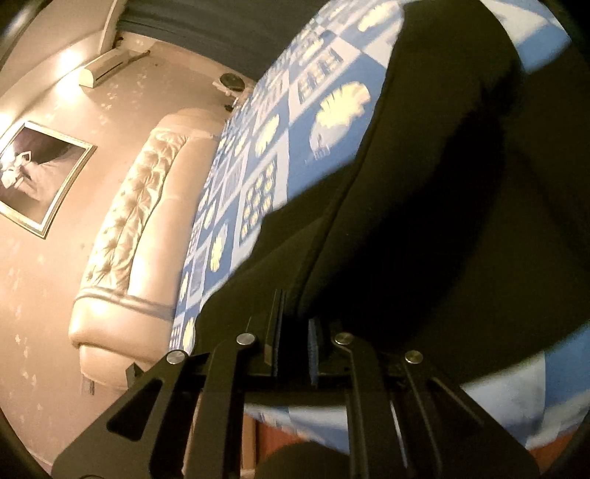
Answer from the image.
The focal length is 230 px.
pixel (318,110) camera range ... 32.4 centimeters
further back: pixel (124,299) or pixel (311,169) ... pixel (124,299)
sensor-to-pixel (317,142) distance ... 28.9 centimeters
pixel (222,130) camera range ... 161.4 centimeters
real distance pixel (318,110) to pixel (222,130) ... 158.2 centimeters
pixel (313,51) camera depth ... 49.4 centimeters
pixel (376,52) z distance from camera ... 23.0 centimeters
